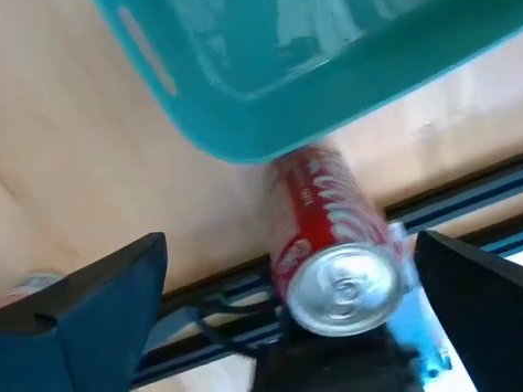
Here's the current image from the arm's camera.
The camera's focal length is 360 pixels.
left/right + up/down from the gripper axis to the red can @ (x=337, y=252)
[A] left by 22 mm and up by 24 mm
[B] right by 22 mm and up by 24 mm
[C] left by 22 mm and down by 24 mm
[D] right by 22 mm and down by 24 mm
[D]
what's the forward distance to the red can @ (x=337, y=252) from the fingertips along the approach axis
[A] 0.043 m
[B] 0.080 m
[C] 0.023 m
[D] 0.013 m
[A]
